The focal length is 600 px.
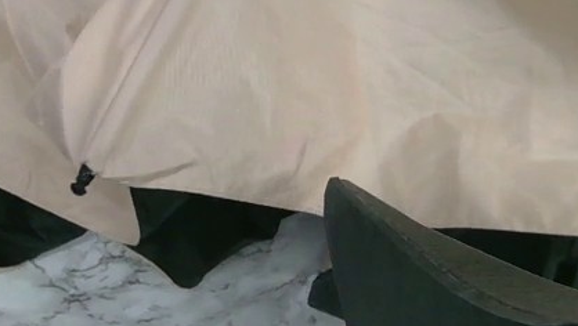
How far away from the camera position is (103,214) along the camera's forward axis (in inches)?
12.46

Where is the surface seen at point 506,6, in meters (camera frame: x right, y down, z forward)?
(0.064, -0.047, 0.189)

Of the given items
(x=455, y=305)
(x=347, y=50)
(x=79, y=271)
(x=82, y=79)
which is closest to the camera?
(x=455, y=305)

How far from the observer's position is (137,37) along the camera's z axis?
0.171 m

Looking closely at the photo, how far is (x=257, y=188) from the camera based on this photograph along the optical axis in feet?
0.589

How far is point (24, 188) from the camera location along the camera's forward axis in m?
0.306

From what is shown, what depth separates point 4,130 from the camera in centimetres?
30.5

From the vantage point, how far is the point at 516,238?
0.239m

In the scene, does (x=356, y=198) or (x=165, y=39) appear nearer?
(x=356, y=198)

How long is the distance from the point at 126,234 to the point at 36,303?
0.066 m

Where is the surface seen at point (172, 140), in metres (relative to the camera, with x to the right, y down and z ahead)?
(-0.034, -0.007, 0.173)

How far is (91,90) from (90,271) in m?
0.195

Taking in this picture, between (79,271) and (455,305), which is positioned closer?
(455,305)

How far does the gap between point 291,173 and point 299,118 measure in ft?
0.056

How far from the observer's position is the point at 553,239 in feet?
0.769

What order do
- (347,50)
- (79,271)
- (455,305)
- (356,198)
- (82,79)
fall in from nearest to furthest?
(455,305)
(356,198)
(82,79)
(347,50)
(79,271)

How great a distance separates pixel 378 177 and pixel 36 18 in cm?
22.4

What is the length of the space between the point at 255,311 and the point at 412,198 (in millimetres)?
196

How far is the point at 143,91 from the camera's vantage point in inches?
6.68

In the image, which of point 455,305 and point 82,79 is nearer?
point 455,305

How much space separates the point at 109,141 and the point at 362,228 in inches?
3.13

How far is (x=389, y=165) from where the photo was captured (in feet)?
0.619

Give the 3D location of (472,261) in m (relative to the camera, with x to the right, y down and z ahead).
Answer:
(0.028, 0.015, 0.101)
